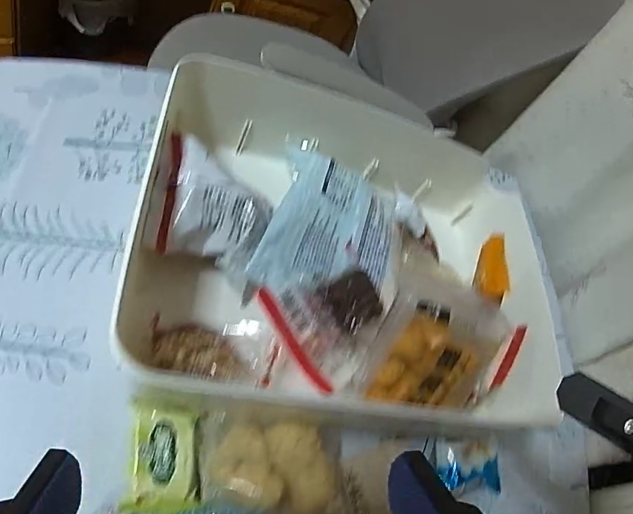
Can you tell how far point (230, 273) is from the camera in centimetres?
Approximately 31.1 centimeters.
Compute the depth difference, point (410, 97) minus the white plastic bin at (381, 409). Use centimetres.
Approximately 47.6 centimeters.
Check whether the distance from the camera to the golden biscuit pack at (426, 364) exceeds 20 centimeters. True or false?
True.
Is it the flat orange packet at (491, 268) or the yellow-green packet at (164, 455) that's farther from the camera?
The flat orange packet.
